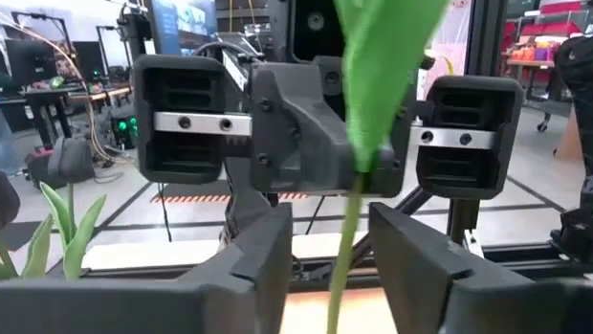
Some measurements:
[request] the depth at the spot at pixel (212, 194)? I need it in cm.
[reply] approx. 303.3 cm
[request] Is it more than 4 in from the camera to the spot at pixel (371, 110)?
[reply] no
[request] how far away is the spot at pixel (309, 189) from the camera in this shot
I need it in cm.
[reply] approx. 11.8 cm
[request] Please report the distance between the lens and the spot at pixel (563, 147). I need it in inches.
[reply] approx. 127.9 in
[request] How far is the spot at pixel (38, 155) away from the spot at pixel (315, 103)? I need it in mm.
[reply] approx. 4041 mm
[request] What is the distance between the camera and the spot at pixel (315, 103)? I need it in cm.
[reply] approx. 12.8 cm
